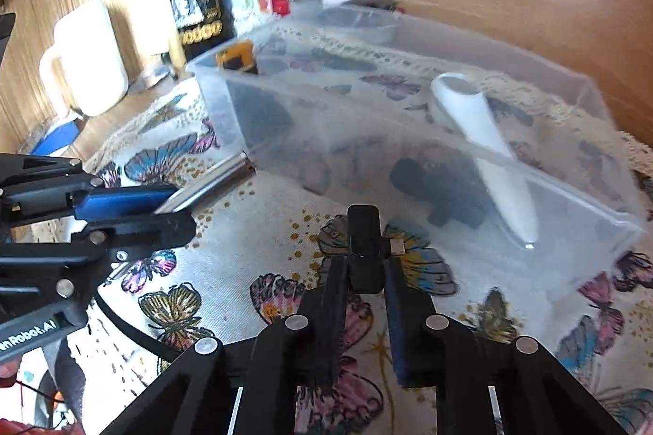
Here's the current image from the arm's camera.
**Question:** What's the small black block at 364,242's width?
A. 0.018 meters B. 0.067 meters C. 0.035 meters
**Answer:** A. 0.018 meters

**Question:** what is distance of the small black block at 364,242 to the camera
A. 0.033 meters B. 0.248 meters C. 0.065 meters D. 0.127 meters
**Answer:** D. 0.127 meters

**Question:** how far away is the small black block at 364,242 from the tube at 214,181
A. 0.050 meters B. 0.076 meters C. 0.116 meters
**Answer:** B. 0.076 meters

